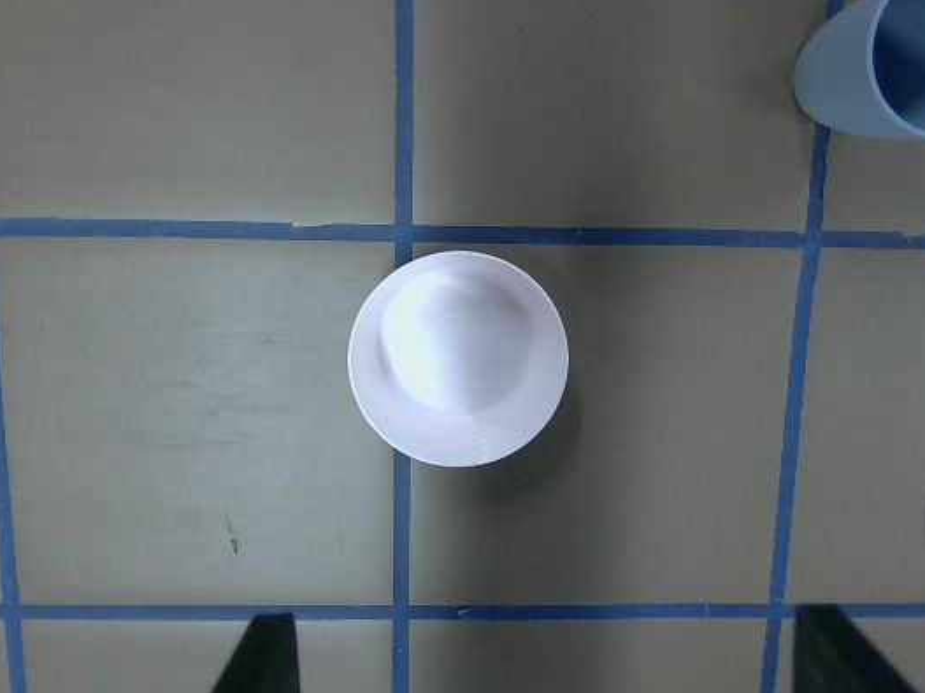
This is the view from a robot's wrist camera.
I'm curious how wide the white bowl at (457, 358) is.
I'd say 12.2 cm.
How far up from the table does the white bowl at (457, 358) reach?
Its top is 3.2 cm up.
